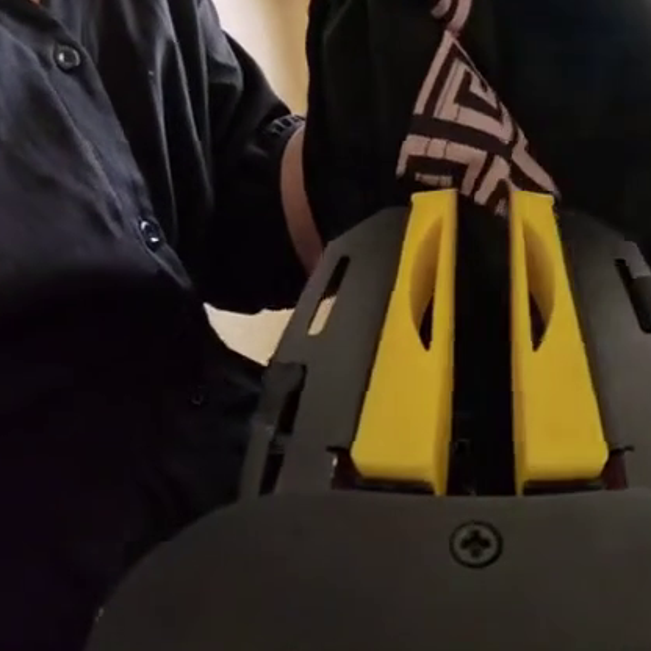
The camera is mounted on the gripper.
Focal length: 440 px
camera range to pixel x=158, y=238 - 22 centimetres.
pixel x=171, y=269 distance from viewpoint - 22 centimetres.
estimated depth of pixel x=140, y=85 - 21 centimetres.
